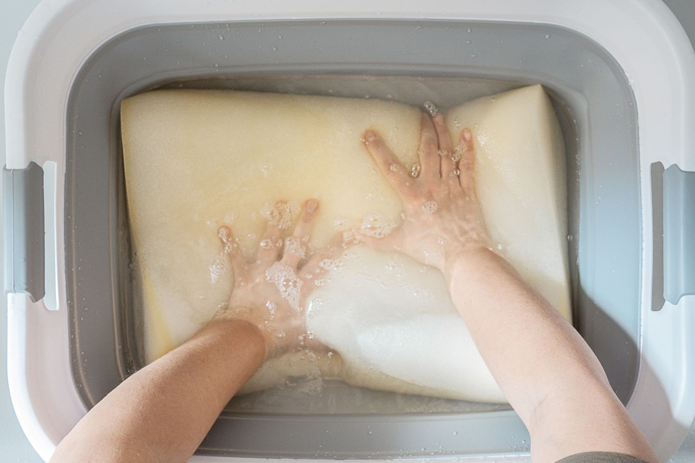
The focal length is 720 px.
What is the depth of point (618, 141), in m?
0.72
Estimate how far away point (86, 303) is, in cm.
72.3
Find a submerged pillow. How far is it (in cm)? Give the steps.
Pixel: (336, 169)
Edges: (128, 197), (565, 252)
Span in the image = √((565 - 128)² + (252 - 197)²) = 440 px
Real span ≈ 48.0 cm
Depth = focal length × real span / span in the image = 720 × 48.0 / 440 = 78.5 cm
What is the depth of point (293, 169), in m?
0.78
